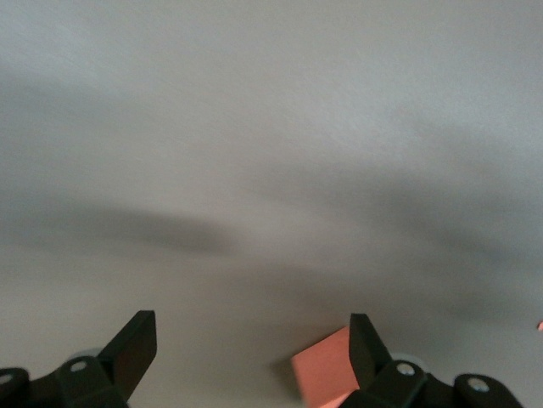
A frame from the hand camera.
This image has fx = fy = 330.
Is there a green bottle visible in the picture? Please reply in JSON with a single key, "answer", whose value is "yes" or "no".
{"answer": "no"}
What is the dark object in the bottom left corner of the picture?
It is a black gripper finger.
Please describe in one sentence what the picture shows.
The picture shows a plain grey surface with soft shadows, a salmon-coloured block near the bottom, and two black gripper fingers at the lower edge.
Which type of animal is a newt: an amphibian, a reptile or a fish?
An amphibian
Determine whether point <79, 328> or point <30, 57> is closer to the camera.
point <30, 57>
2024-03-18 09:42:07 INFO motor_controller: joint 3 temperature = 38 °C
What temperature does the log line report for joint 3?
The reported temperature of joint 3 is 38 °C.
